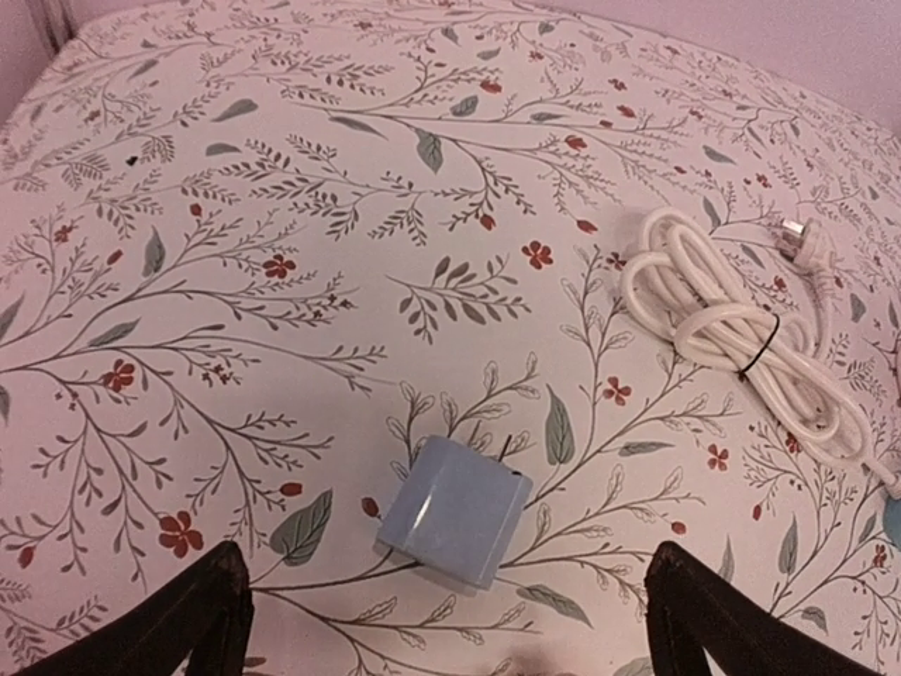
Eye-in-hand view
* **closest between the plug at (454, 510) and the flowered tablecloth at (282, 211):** the plug
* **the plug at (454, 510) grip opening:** 1.6 in
